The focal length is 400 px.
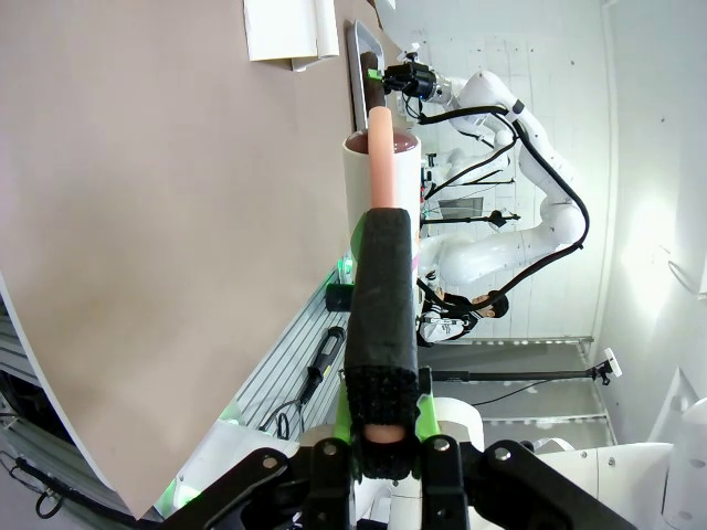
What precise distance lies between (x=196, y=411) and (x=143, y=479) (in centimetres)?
8.6

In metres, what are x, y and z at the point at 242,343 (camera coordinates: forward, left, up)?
(0.410, 0.118, -0.078)

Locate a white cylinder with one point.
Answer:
[407, 182]

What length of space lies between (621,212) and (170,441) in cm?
393.1

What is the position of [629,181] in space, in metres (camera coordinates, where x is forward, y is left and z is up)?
(2.879, -2.415, 0.784)

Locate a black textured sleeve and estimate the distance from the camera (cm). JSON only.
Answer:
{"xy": [382, 321], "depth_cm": 10.7}

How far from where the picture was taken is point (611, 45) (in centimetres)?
272.6

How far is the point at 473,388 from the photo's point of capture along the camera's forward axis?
12.132 ft

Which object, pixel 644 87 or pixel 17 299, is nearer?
pixel 17 299

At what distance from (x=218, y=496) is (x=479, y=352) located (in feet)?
14.568

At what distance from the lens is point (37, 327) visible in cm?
18.1

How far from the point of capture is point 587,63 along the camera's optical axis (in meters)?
2.911

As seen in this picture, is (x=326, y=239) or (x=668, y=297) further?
(x=668, y=297)

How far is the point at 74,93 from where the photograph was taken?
0.198m

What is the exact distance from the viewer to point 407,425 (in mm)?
109

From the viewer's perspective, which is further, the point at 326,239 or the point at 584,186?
the point at 584,186

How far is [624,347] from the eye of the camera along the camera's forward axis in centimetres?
301.0

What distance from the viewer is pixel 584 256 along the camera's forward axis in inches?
142.42

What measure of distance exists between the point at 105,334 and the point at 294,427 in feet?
2.164
